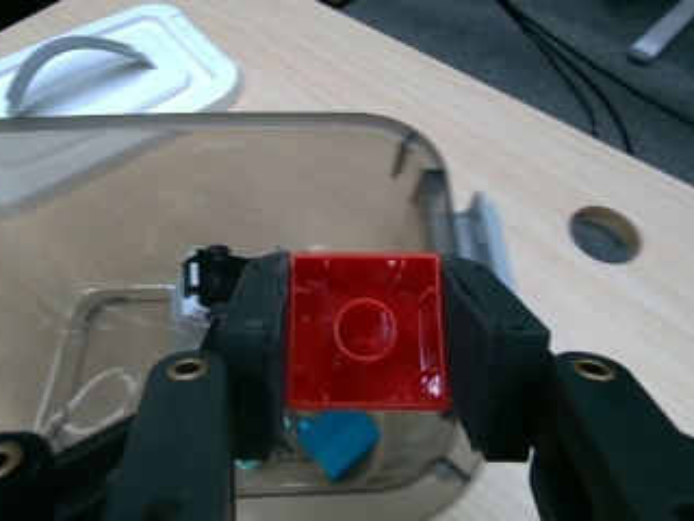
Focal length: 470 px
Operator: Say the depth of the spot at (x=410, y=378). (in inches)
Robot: 3.7 in.
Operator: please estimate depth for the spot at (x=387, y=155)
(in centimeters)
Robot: 21.7 cm.
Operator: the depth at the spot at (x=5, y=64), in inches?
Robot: 15.9 in.
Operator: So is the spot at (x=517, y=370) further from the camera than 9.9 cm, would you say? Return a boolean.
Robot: False
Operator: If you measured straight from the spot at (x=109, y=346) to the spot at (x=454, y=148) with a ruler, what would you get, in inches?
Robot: 11.5 in.
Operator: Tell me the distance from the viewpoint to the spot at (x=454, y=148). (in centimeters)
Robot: 38.3 cm.
